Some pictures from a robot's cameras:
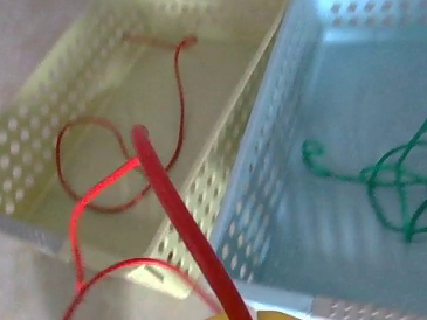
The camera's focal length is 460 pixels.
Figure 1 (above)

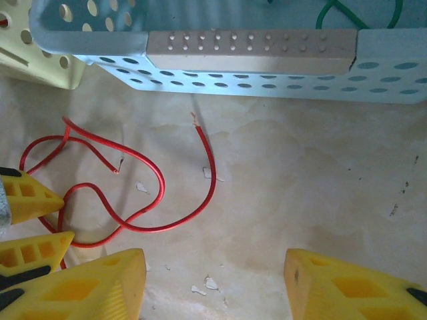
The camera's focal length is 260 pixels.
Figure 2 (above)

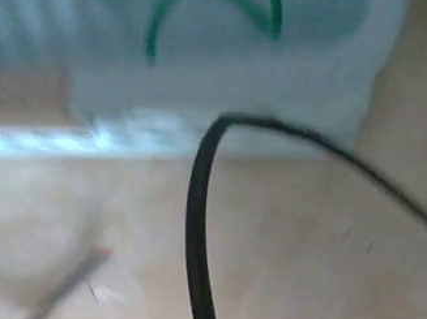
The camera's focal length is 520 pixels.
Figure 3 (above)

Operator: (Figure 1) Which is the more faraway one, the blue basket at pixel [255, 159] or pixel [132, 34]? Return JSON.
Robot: {"answer": "pixel [132, 34]"}
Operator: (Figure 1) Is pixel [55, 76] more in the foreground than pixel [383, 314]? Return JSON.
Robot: {"answer": false}
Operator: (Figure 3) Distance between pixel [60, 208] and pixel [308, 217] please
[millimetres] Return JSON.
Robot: {"answer_mm": 95}
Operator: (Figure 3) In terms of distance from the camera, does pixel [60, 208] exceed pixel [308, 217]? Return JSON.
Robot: {"answer": true}
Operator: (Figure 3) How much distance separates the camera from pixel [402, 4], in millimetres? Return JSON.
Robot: {"answer_mm": 94}
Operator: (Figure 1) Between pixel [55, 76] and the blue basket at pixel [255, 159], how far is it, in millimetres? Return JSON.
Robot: {"answer_mm": 233}
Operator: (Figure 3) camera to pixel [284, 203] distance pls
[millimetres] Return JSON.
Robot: {"answer_mm": 174}
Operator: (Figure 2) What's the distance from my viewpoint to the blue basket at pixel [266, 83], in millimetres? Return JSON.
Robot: {"answer_mm": 148}
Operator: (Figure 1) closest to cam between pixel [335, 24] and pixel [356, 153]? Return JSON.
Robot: {"answer": "pixel [356, 153]"}
